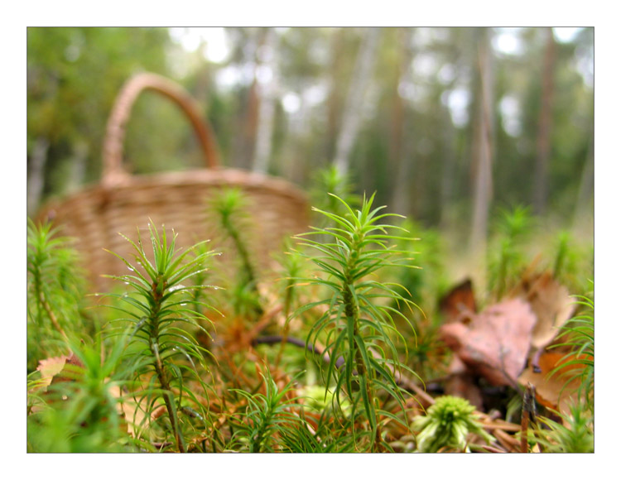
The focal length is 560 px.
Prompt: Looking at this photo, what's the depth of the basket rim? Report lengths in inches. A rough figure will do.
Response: Estimated at 31 in.

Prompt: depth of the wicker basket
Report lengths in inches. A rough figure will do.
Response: 30 in or so.

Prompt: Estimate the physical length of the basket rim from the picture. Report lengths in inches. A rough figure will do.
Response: Approximately 14 in.

